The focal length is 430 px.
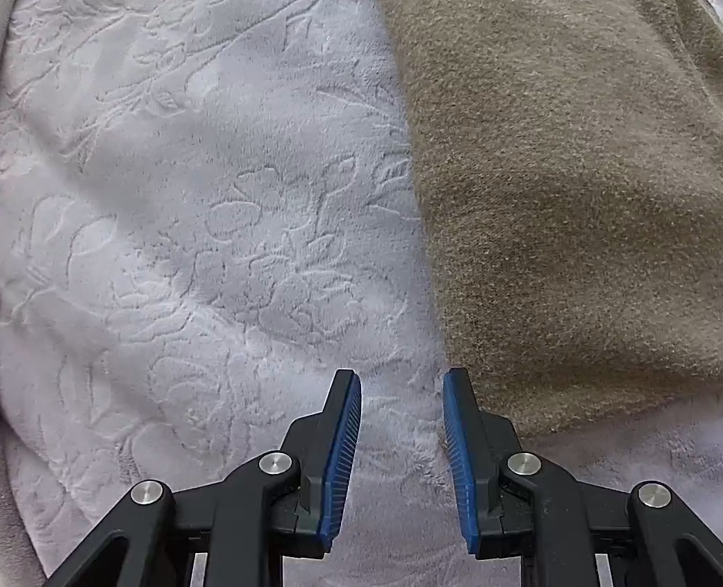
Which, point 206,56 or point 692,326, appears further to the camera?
point 206,56

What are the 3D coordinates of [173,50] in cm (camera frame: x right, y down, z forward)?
(-10.0, -12.3, 18.2)

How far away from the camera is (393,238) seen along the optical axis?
0.604ft

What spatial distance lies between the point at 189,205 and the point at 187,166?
0.062 feet

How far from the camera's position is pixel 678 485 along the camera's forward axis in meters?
0.15

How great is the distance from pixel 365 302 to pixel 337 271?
0.70 inches

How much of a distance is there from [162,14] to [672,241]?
26.9cm

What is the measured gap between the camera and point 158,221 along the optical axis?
0.18 meters

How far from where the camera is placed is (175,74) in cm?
18.3

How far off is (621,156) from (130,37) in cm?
24.3

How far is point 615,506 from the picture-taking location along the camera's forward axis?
0.06 meters

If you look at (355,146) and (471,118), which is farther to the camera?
(355,146)

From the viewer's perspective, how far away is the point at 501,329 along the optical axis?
4.98 inches

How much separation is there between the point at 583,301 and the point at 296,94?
0.492 feet

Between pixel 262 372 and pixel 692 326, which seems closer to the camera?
pixel 692 326

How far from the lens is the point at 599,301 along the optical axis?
0.417ft

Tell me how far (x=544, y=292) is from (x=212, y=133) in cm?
15.7

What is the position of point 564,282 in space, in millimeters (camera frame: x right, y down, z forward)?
(65, -3, 128)

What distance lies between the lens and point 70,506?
16.5cm

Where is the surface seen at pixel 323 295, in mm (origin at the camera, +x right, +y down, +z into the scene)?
(-16, 1, 181)

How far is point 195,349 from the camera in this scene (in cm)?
17.8
